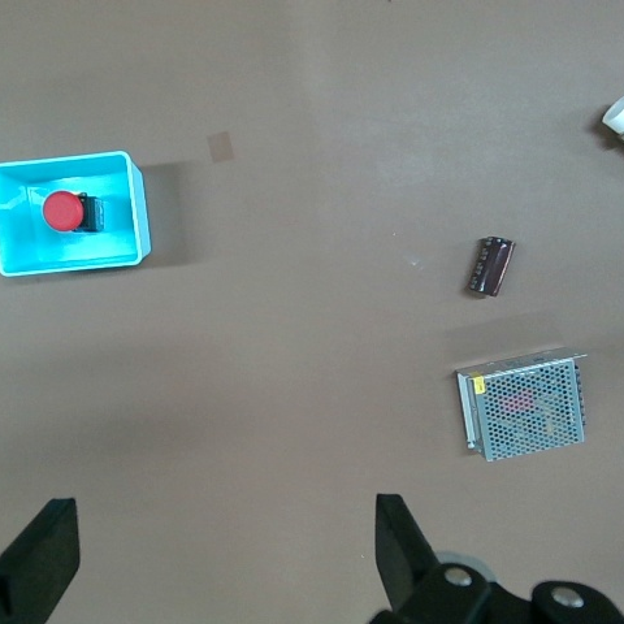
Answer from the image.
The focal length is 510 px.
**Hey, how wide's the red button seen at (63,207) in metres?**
Around 0.039 m.

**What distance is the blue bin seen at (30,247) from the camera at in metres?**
Around 0.548 m.

